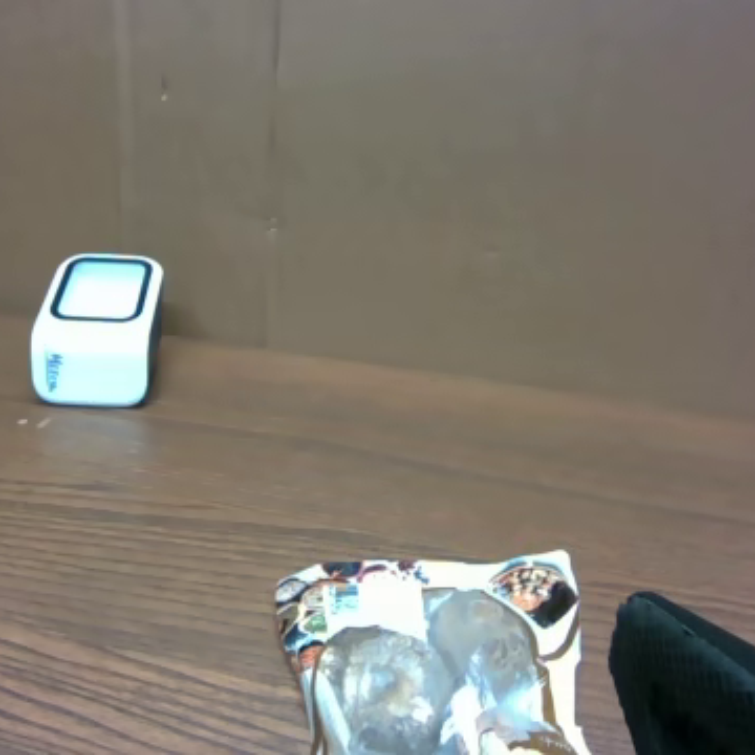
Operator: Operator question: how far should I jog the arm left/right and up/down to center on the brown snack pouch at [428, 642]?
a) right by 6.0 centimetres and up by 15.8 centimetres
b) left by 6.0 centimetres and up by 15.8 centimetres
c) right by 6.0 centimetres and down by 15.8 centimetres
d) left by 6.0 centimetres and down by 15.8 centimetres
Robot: c)
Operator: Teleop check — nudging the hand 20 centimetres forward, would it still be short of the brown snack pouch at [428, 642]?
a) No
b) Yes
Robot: a)
